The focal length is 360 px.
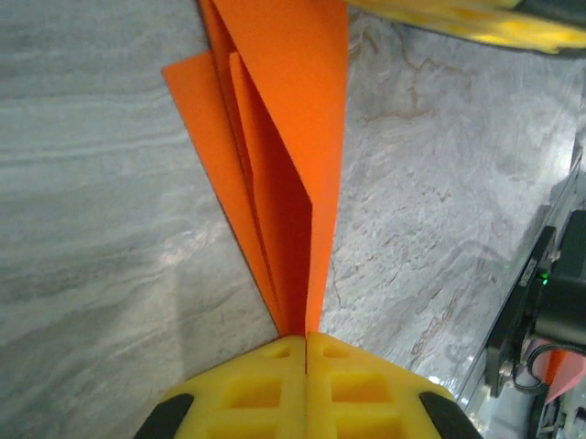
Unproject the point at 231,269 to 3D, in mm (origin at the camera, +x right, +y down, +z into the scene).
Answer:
(-14, 10, 75)

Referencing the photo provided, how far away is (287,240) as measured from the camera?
0.081 meters

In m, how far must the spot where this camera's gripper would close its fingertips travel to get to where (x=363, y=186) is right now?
0.051

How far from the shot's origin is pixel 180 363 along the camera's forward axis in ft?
0.229

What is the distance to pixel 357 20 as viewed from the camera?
91mm

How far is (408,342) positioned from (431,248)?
0.042 m

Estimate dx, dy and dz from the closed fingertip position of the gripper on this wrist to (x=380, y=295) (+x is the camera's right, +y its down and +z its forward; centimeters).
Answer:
(2.8, -0.8, 3.5)

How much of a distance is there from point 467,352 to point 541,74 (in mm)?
200

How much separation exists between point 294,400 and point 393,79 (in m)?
0.092

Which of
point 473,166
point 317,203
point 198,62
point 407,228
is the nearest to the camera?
point 198,62

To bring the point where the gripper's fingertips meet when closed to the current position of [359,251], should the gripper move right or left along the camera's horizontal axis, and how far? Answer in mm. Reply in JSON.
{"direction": "right", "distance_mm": 18}

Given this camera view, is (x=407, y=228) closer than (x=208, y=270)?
No

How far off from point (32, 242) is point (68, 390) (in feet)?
0.080

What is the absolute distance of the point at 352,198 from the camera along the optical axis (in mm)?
103

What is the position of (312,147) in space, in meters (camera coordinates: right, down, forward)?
(0.003, -0.017, 0.083)

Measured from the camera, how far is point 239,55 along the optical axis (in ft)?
0.213

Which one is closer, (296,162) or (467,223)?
(296,162)

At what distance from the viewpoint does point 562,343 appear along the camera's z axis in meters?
0.311

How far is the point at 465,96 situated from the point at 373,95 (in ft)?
0.242

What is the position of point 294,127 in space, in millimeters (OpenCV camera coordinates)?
(-1, -20, 77)

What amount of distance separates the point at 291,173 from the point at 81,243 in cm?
4.2

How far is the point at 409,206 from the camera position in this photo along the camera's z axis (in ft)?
0.432

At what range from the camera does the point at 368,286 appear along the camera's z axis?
0.394 ft

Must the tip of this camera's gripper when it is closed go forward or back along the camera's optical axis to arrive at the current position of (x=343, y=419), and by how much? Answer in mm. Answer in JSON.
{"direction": "back", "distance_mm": 36}

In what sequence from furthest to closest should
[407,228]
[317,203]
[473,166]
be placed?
[473,166], [407,228], [317,203]

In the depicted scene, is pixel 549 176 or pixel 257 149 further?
pixel 549 176

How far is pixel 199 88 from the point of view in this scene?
0.062 metres
